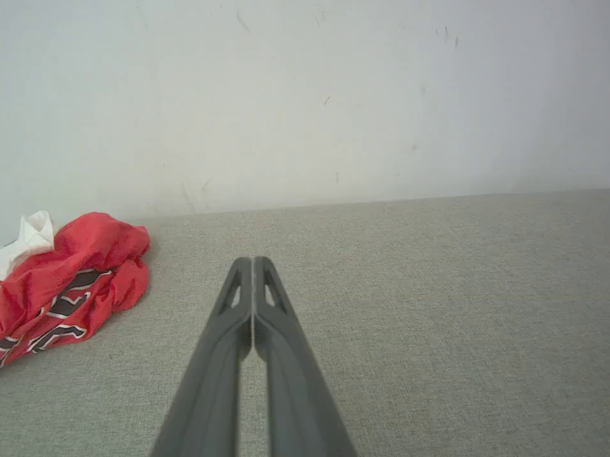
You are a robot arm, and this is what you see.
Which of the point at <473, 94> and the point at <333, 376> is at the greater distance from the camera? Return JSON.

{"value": "point at <473, 94>"}

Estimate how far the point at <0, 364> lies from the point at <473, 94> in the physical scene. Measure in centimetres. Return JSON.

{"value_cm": 65.9}

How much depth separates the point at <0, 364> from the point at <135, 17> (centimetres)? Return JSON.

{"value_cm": 15.3}

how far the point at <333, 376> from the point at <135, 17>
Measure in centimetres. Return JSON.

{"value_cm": 46.4}

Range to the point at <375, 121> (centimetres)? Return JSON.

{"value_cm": 51.0}

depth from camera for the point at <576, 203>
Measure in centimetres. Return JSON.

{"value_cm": 45.0}

